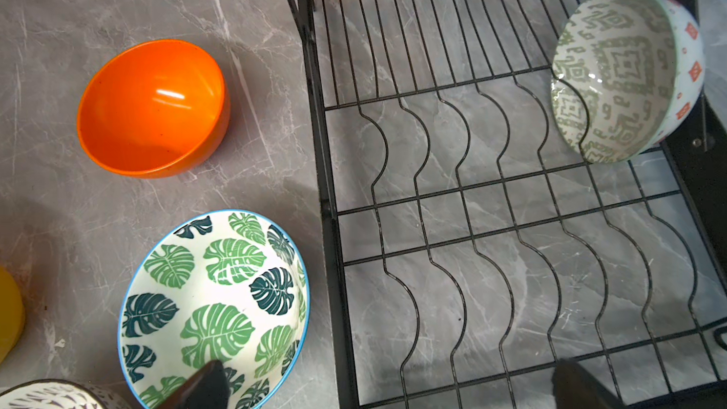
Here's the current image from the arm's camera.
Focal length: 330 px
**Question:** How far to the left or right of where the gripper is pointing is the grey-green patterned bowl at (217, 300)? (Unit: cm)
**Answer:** Left 13.6 cm

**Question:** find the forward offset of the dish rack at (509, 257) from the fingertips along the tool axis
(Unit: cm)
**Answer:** Approx. 15.5 cm

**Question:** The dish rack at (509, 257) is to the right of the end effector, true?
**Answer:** Yes

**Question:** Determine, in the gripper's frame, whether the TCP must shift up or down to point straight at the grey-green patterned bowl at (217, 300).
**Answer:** Down

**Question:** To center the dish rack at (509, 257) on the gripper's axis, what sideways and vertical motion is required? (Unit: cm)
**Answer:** Right 9.5 cm / down 7.6 cm

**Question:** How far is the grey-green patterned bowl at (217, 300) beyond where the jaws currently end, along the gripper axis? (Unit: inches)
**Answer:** Approx. 5.0 in

